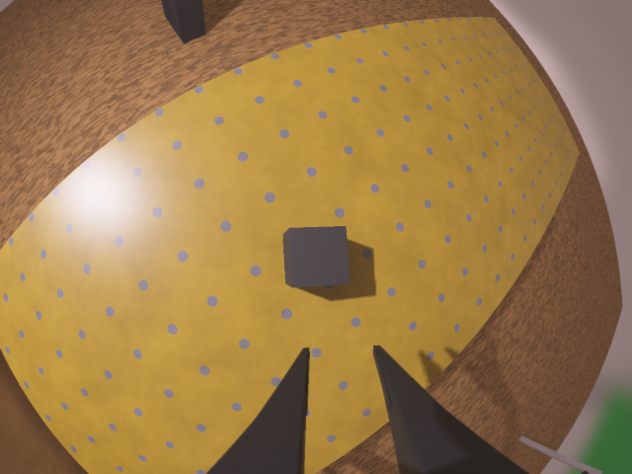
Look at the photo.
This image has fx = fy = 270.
Guess how far the cube seen at (316, 256) is from the lens. Tell me briefly.

Roughly 24.7cm.

Based on this photo, what's the distance between the spot at pixel (311, 175) and the cube seen at (316, 256)? Tell me briefly.

Looks like 11.2cm.

From this vantage point, how far off is the spot at pixel (41, 246)? Tell me briefly.

About 21.8cm.

So how far away from us is the spot at pixel (343, 77) in this picture? Tell me briefly.

About 33.9cm.

Please determine whether the spot at pixel (34, 297) is closer to the camera than the spot at pixel (509, 366).

Yes.

From the camera, how far is the spot at pixel (311, 175)? Tell me briefly.

Close to 31.2cm.

